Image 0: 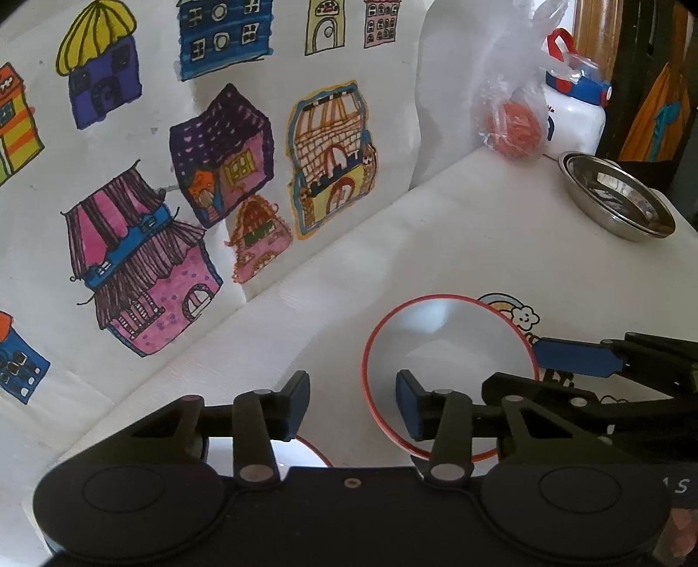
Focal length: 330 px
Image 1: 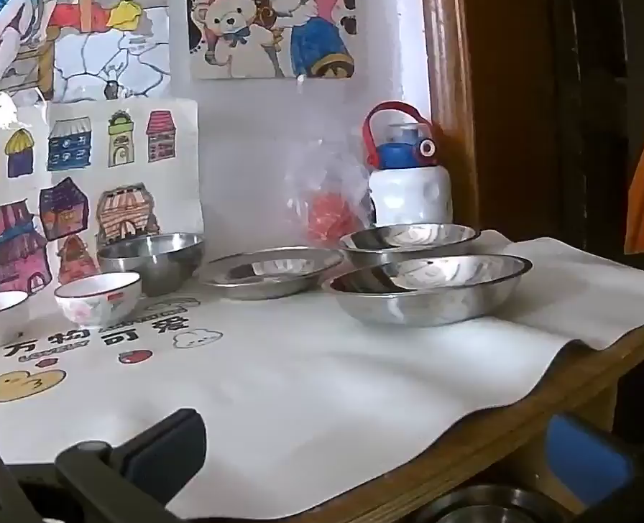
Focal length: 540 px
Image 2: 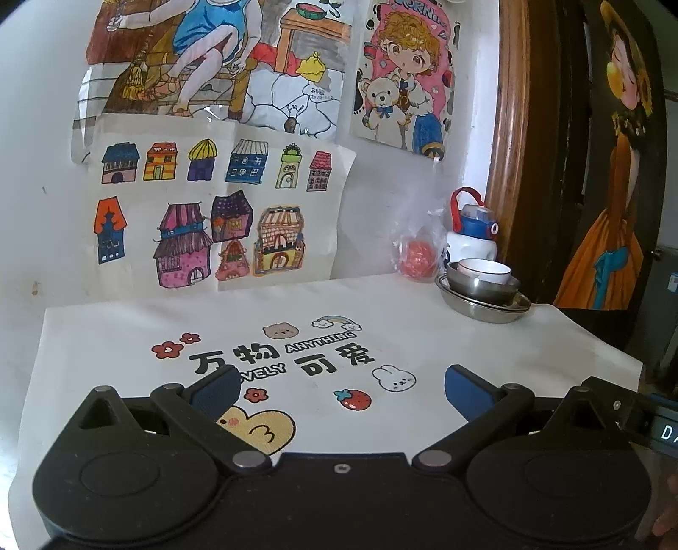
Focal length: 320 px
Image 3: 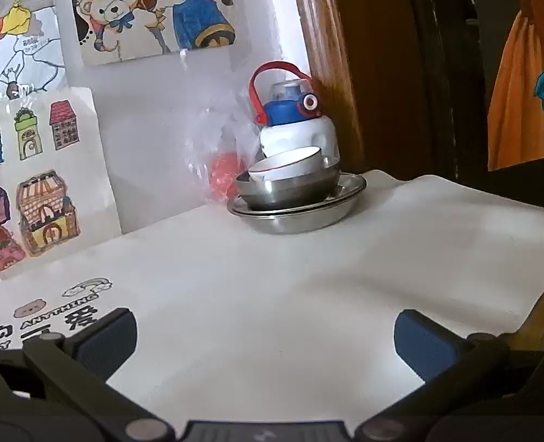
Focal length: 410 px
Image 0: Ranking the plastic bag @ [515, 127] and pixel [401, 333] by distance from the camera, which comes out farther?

the plastic bag @ [515, 127]

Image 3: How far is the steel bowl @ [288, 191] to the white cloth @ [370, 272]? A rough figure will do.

15 centimeters

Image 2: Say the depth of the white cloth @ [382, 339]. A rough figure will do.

36 centimeters

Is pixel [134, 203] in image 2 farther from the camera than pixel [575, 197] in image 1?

no

